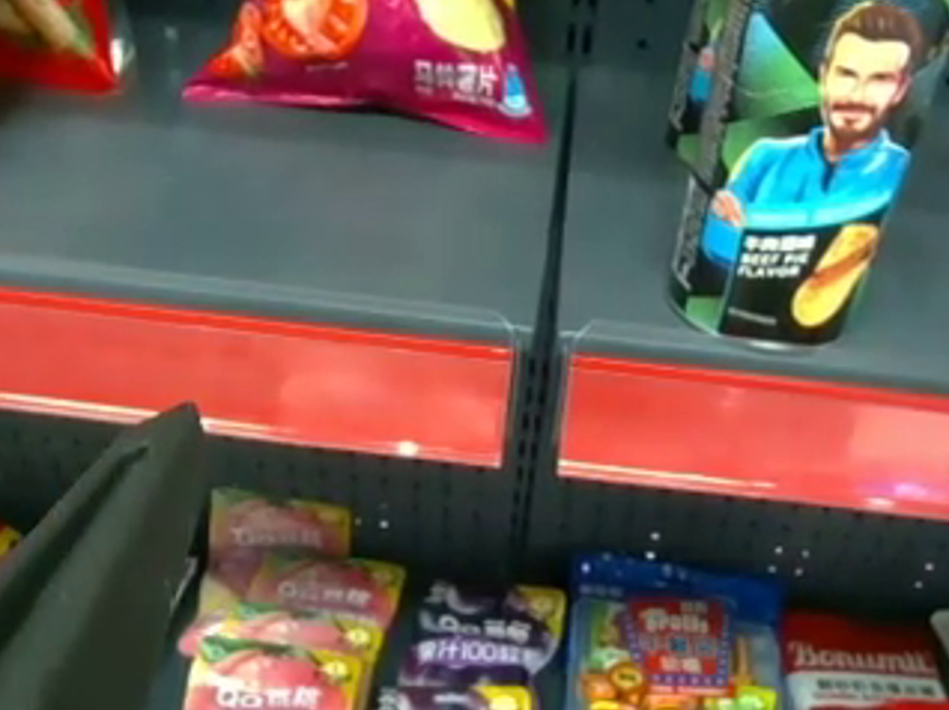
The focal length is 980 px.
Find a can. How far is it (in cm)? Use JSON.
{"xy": [849, 7], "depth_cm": 26.0}
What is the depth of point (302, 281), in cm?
32.3
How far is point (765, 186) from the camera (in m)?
0.29
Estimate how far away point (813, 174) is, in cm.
28.6
